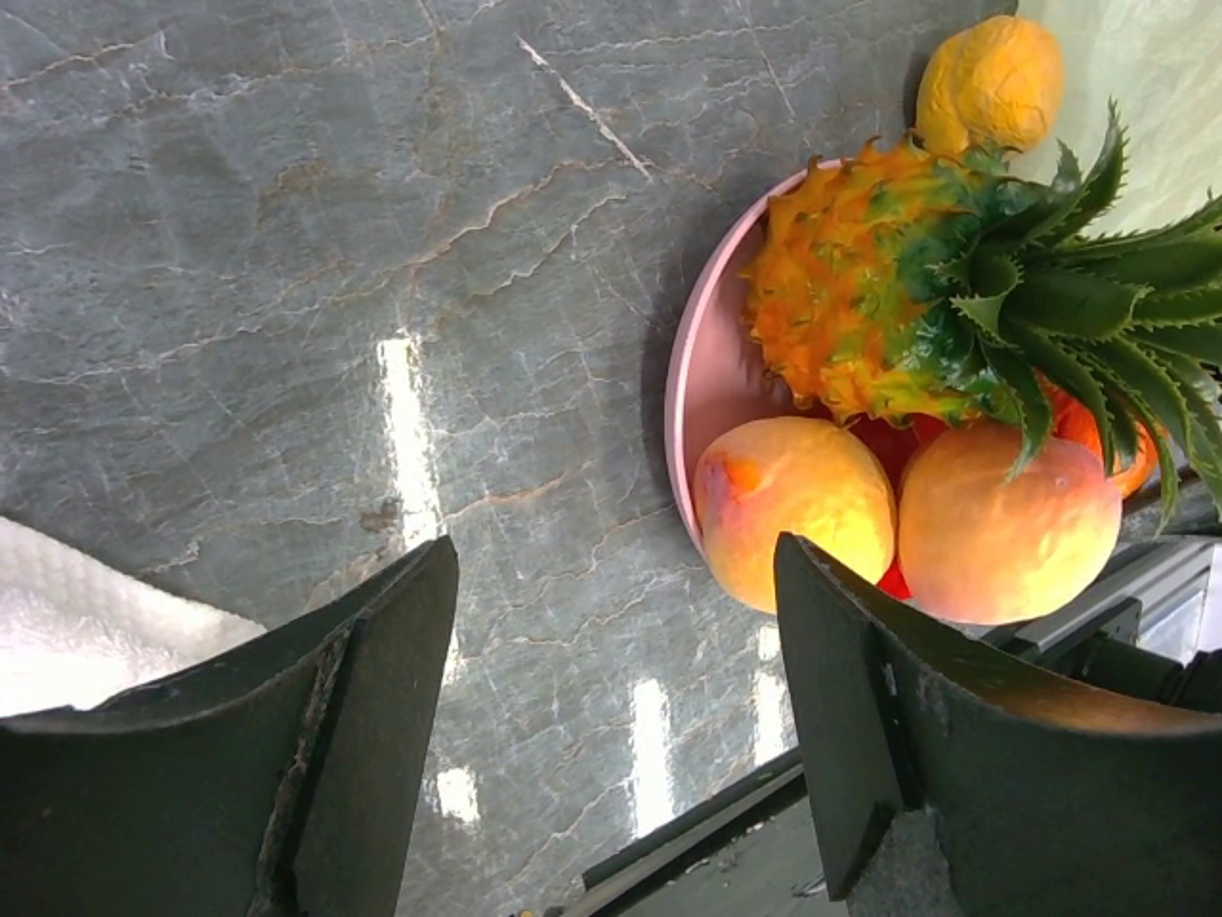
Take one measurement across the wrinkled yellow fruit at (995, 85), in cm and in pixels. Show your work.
True span ≈ 5.9 cm
Edges: (921, 85), (1062, 85)
Span in pixels = 1062 − 921 = 141 px
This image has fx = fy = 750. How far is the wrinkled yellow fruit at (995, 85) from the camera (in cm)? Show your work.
Depth = focal length × true span ÷ span in pixels = 750 × 5.9 ÷ 141 = 31.4 cm
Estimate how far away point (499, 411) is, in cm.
26.2
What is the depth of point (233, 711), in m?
0.067
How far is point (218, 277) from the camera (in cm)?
20.4
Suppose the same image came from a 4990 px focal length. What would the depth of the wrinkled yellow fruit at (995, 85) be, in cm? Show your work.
Depth = focal length × true span ÷ span in pixels = 4990 × 5.9 ÷ 141 = 208.8 cm
